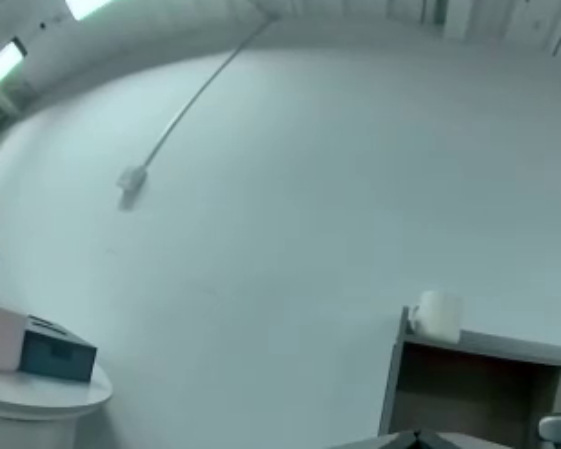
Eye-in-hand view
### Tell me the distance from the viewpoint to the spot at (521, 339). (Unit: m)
0.394m.

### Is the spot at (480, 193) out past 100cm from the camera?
No.

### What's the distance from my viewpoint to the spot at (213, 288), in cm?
73.8cm.

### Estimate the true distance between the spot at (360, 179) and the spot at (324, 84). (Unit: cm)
51.3cm.

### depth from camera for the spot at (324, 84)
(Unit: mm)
1061mm.

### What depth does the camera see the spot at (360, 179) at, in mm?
760mm.

